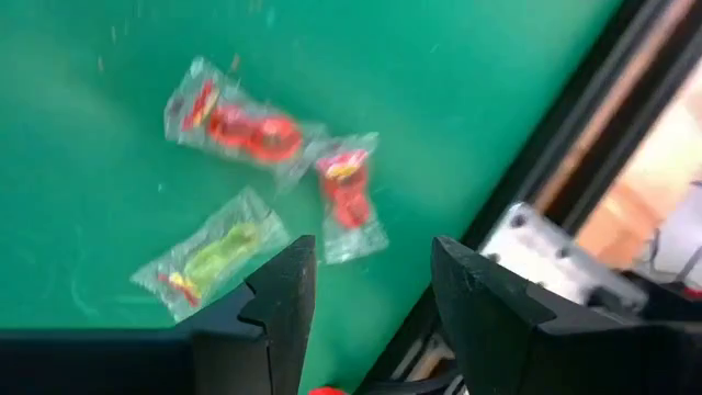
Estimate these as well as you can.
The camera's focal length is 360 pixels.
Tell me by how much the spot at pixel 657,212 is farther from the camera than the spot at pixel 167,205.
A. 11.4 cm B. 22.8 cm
A.

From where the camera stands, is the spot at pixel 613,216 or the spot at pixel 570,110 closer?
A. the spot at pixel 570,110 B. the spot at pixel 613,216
A.

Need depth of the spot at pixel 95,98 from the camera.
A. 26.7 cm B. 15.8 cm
B.

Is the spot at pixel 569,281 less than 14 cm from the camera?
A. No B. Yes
A.

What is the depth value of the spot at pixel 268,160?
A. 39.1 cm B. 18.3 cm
B.

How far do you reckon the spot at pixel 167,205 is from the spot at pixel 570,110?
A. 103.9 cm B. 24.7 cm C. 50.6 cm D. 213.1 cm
B.

